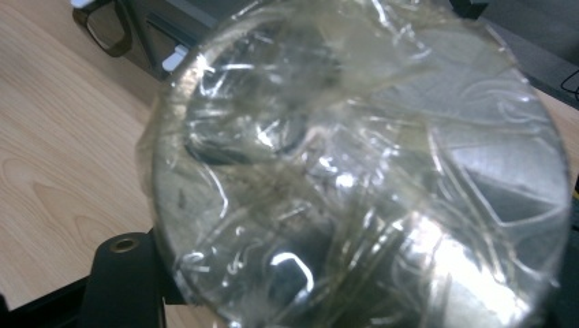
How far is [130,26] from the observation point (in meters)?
0.262

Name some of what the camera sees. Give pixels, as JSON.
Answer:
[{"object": "clear jar", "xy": [362, 170]}]

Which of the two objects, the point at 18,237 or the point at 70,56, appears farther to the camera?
the point at 70,56

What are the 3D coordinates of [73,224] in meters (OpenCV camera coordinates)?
(-0.193, 0.055, 0.264)

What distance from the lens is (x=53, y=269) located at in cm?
24.7

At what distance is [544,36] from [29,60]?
192.5 cm

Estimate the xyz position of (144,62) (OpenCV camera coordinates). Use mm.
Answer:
(-150, -105, 306)

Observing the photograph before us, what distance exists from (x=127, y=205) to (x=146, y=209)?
1.9 cm

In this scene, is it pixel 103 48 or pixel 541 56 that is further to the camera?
pixel 541 56

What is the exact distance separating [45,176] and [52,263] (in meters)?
0.085

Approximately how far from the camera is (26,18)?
0.363 meters

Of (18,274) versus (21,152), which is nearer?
(18,274)

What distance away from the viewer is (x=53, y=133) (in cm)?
30.1

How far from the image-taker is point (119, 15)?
25.7 cm

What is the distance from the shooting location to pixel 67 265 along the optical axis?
9.83 inches

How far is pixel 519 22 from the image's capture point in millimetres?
1442

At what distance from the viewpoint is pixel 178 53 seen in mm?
223

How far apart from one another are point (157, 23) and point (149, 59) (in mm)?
78
